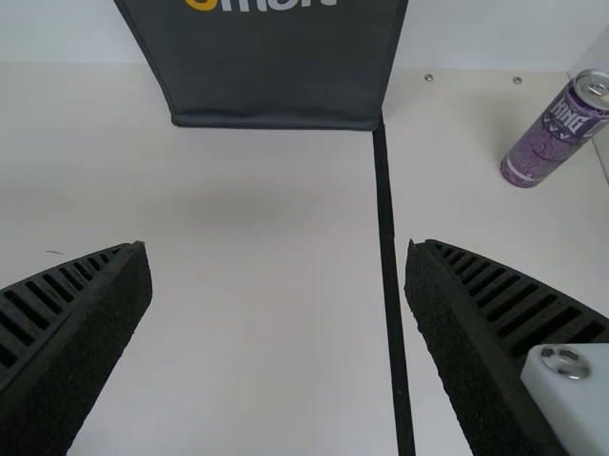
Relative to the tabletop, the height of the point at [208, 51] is 13 centimeters.
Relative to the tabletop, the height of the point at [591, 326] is 36 centimeters.
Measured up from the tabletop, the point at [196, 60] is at 11 centimeters.
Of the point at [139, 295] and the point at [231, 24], the point at [231, 24] is lower.
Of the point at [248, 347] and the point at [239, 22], the point at [239, 22] is higher.
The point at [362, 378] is 0 centimeters above the tabletop.
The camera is 43 centimeters above the tabletop.
